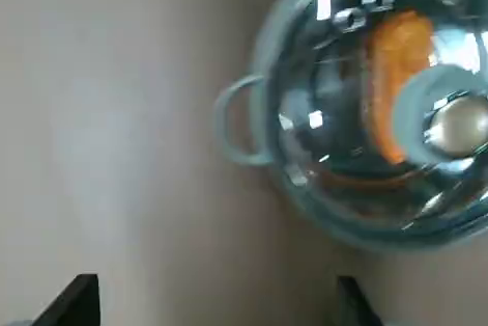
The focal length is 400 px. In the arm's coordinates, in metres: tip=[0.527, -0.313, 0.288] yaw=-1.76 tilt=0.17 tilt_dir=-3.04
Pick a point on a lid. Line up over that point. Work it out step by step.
Lid: pixel (418, 90)
Spot straight below the gripper: (224, 122)
Offset right in the image ≈ 0.127 m
Offset up in the image ≈ 0.057 m
Image right, in the arm's axes = (cos(yaw), sin(yaw)) = (cos(-1.76), sin(-1.76)) = (-0.188, -0.982)
Image up, in the arm's axes = (-sin(yaw), cos(yaw)) = (0.982, -0.188)
Move = offset right * image right + offset up * image up = 0.127 * (-0.188, -0.982) + 0.057 * (0.982, -0.188) = (0.032, -0.135) m
New position = tip + move = (0.527, -0.313) + (0.032, -0.135) = (0.559, -0.448) m
Length of the move = sqrt(0.032^2 + (-0.135)^2) = 0.139 m
Lined up to begin with (within 0.02 m)? 0.139 >= 0.02, so no
